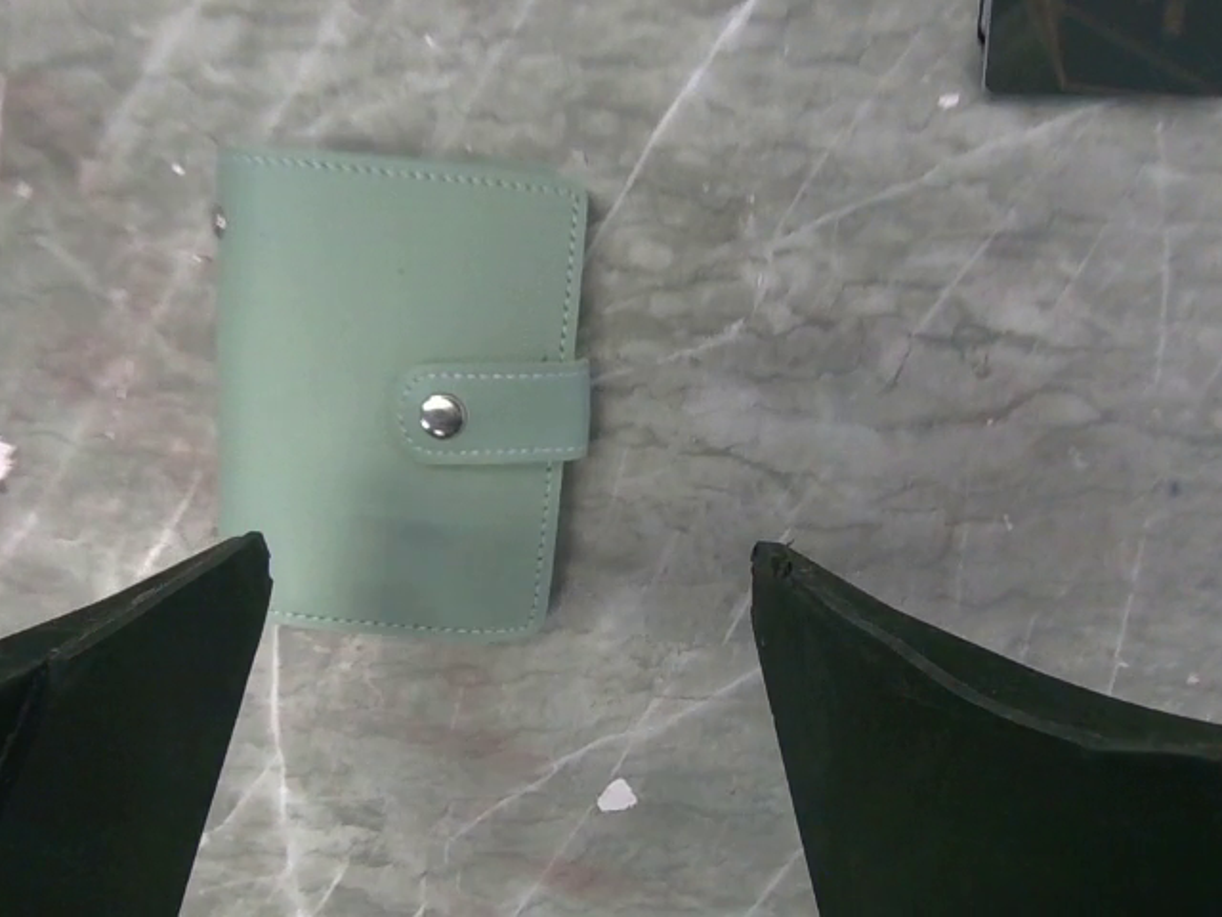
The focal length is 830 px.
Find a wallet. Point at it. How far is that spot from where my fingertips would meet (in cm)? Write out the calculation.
Where the fingertips would meet: at (502, 559), depth ≈ 14.9 cm
Wallet: at (403, 377), depth ≈ 18.3 cm
Forward = object depth - fingertip depth = 18.3 - 14.9 = 3.4 cm
Right of the fingertips ≈ -2.3 cm
Down from the fingertips ≈ -3.6 cm
Distance = sqrt(forward^2 + right^2 + down^2) = sqrt(3.4^2 + (-2.3)^2 + (-3.6)^2) = 5.5 cm
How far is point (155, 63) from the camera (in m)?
0.18
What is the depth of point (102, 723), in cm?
9.4
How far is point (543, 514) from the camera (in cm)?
19.0
